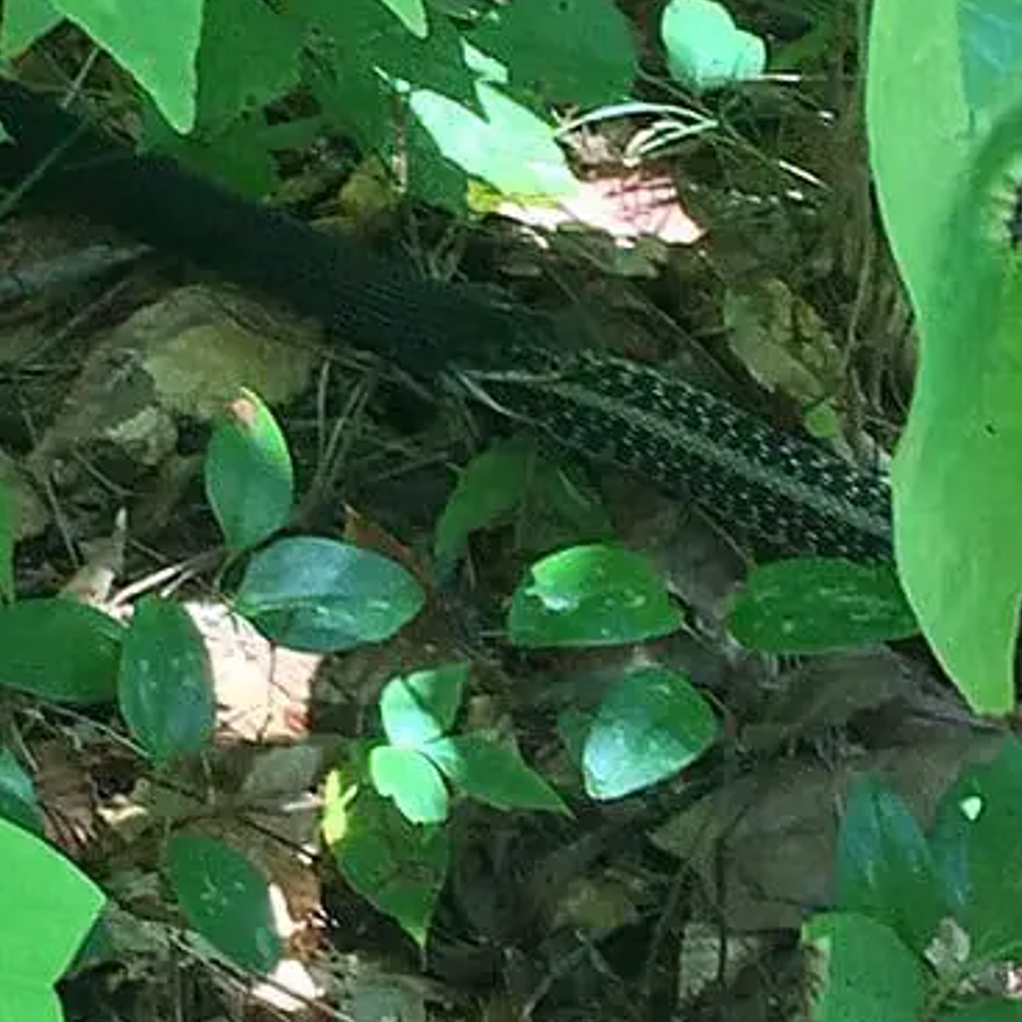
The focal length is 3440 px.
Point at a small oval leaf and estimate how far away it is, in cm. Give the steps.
Position in the image: (820, 608)
Edges: (728, 614), (909, 605)
Apparent size = √((909 − 728)² + (614 − 605)²) = 181 px
Real size ≈ 4.7 cm
Depth = focal length × real size ÷ apparent size = 3440 × 4.7 ÷ 181 = 89.3 cm
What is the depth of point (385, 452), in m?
1.03
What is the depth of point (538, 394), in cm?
103.4
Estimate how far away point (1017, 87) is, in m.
0.55
